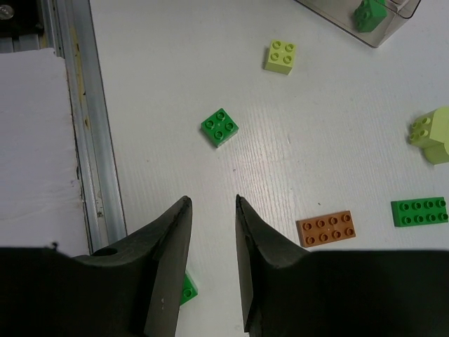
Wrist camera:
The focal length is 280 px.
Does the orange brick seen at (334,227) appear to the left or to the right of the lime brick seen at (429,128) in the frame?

left

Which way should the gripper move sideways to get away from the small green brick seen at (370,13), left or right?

left

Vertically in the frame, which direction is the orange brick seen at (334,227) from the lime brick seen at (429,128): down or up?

down

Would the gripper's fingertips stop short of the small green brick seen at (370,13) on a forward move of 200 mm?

Yes

